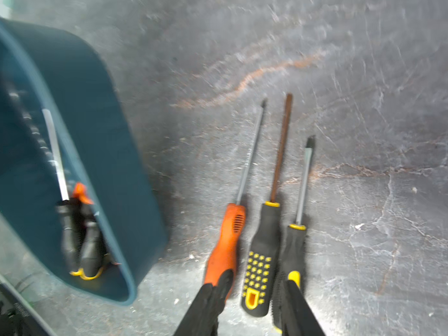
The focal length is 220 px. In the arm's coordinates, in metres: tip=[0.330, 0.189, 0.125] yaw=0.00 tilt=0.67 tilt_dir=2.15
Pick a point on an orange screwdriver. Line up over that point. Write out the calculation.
Orange screwdriver: at (222, 260)
Where the gripper would land: (293, 250)
Offset right in the picture ≈ -0.064 m
Offset up in the picture ≈ -0.014 m
Picture right, in the arm's axes = (cos(yaw), sin(yaw)) = (cos(0.00), sin(0.00)) = (1.000, 0.000)
Picture up, in the arm's axes = (-sin(yaw), cos(yaw)) = (0.000, 1.000)
Move = offset right · picture right + offset up · picture up = -0.064 · (1.000, 0.000) + (-0.014) · (0.000, 1.000) = (-0.064, -0.014) m
Goal = tip + move = (0.330, 0.189) + (-0.064, -0.014) = (0.266, 0.175) m
Distance to move = √((-0.064)² + (-0.014)²) = 0.066 m
Already lined up (within 0.02 m)? 0.066 ≥ 0.02, so no
